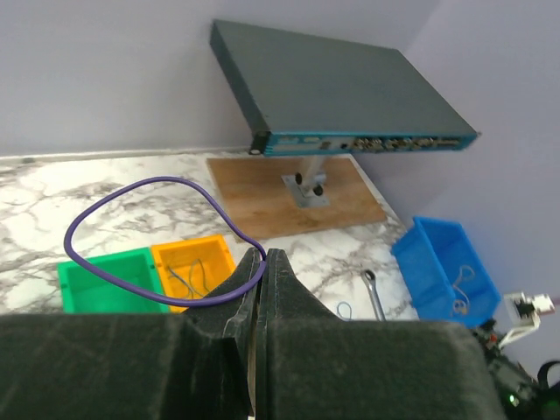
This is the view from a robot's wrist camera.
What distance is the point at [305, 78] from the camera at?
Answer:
about 55.3cm
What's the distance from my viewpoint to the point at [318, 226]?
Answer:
about 78.7cm
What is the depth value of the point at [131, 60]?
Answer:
about 56.7cm
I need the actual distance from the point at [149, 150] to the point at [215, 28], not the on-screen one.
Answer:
about 29.9cm
